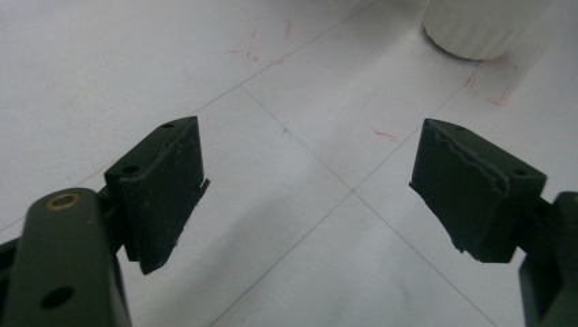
**Question:** Please compute the straight-line distance between point [112, 44] and point [528, 301]. In centimetres, please.
**Answer:** 23.4 centimeters

**Question:** So how far away from us is point [112, 44] in this picture? In centimetres, please.
**Answer:** 18.9 centimeters

**Question:** Q: distance between point [17, 87] and point [101, 32]? In centimetres, please.
**Answer:** 6.0 centimeters

**Question:** What's the depth to point [101, 32]? In centimetres, please.
**Answer:** 19.3 centimeters

**Question:** Work out how far point [528, 301] is from the camera's viewpoint. In centimetres, please.
**Answer:** 6.4 centimeters

**Question:** Where along the depth axis is point [17, 87], counting from the camera? In centimetres, please.
**Answer:** 16.7 centimeters

